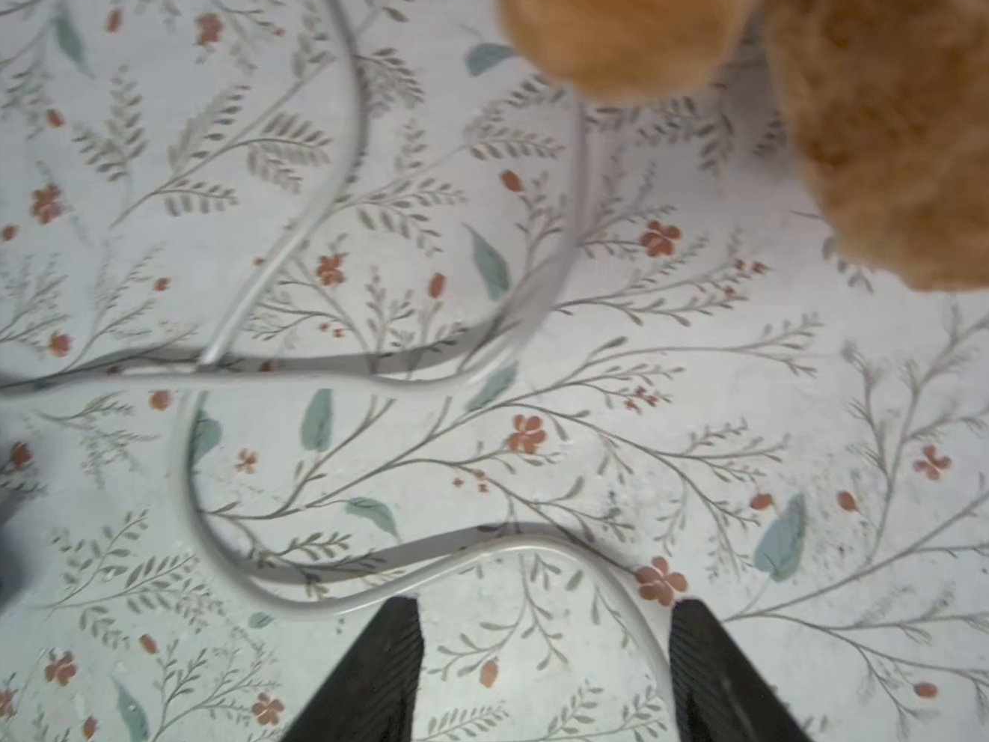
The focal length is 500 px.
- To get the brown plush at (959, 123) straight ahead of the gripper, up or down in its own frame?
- Up.
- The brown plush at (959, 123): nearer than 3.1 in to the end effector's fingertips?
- No.
